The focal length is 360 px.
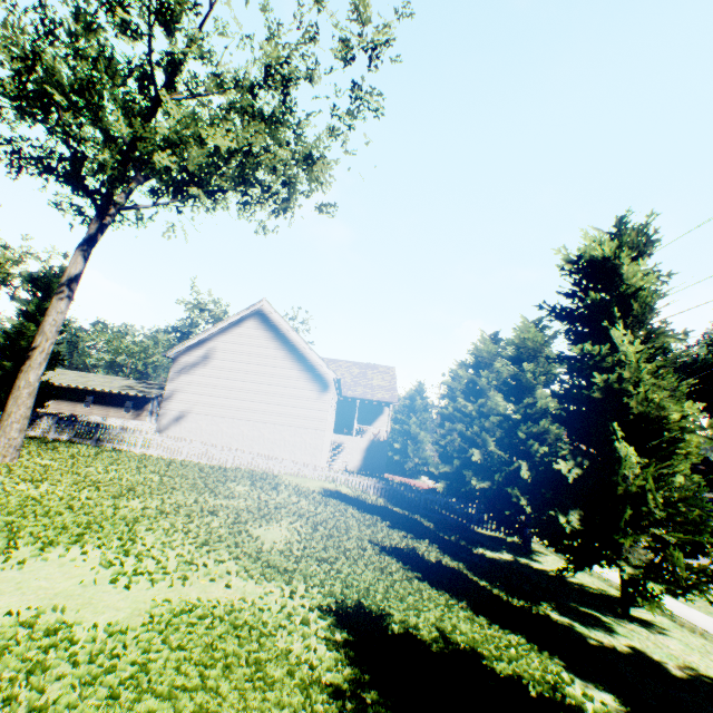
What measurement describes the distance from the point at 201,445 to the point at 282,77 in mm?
18222

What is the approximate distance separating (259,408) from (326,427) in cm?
441

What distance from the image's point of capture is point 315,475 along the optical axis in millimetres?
19266

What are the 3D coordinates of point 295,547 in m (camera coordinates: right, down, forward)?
(-1.43, 4.49, 8.38)

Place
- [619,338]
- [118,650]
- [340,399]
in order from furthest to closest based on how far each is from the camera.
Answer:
[340,399] > [619,338] > [118,650]

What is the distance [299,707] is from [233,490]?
9.68 meters

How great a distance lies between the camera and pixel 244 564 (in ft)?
22.1

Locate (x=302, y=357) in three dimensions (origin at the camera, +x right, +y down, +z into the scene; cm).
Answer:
(-346, 4, 2286)

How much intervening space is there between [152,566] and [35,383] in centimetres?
1064

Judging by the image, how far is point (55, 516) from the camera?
704 cm

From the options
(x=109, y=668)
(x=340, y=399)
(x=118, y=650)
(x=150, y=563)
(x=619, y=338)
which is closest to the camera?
(x=109, y=668)

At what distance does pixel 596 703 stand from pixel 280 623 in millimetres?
5054

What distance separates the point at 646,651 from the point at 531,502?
4311 millimetres

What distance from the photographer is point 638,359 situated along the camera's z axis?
1019 cm

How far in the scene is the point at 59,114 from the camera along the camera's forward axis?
39.3 ft

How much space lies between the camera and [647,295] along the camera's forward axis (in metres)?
10.3

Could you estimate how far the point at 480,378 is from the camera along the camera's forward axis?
2180 centimetres

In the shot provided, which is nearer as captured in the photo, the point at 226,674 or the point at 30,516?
the point at 226,674

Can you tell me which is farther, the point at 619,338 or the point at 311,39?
the point at 311,39

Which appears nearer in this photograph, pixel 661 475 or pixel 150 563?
pixel 150 563

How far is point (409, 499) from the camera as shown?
728 inches

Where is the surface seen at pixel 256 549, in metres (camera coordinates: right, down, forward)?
(-2.11, 4.09, 7.54)

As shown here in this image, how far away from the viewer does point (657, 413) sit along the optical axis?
9828mm
